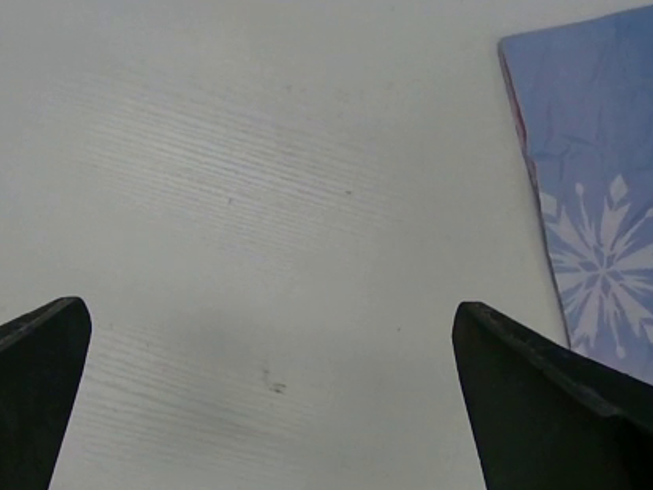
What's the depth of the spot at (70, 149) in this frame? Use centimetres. 36.5 centimetres
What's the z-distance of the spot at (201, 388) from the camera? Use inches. 14.8 inches
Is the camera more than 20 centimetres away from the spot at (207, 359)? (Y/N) Y
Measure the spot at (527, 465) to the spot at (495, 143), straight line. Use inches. 13.0 inches
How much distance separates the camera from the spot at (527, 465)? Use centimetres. 10.6 centimetres
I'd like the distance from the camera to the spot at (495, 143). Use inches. 16.1 inches
